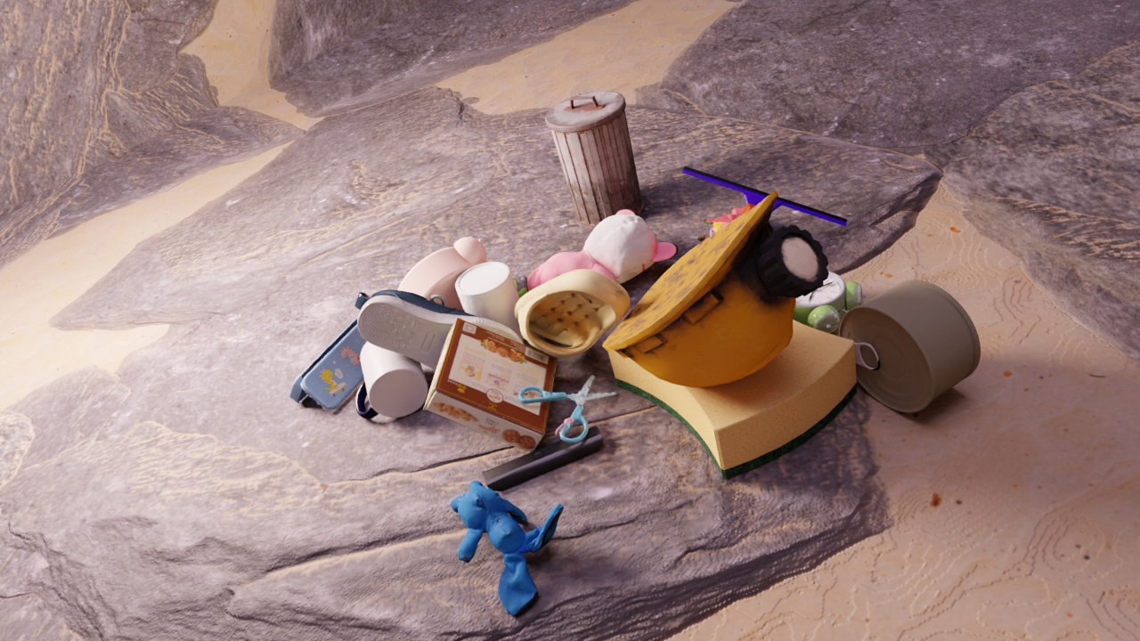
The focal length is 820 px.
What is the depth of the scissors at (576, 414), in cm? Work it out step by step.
Edge pixels: (522, 387), (586, 438)
True span parallel to the image plane ~ 9.9 cm
Span in the image = sqrt((586 - 522)**2 + (438 - 387)**2) = 82 px
Depth = focal length * true span / span in the image = 820 * 9.9 / 82 = 99.0 cm
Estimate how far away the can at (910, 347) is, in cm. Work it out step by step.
Edge pixels: (856, 379), (970, 318)
True span parallel to the image plane ~ 14.0 cm
Span in the image = sqrt((970 - 856)**2 + (379 - 318)**2) = 129 px
Depth = focal length * true span / span in the image = 820 * 14.0 / 129 = 89.0 cm
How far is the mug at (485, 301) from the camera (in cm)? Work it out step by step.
Edge pixels: (464, 271), (520, 339)
True span parallel to the image plane ~ 12.6 cm
Span in the image = sqrt((520 - 464)**2 + (339 - 271)**2) = 88 px
Depth = focal length * true span / span in the image = 820 * 12.6 / 88 = 117.4 cm
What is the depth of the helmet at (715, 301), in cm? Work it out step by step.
Edge pixels: (655, 377), (803, 230)
True span parallel to the image plane ~ 21.8 cm
Span in the image = sqrt((803 - 655)**2 + (377 - 230)**2) = 209 px
Depth = focal length * true span / span in the image = 820 * 21.8 / 209 = 85.5 cm
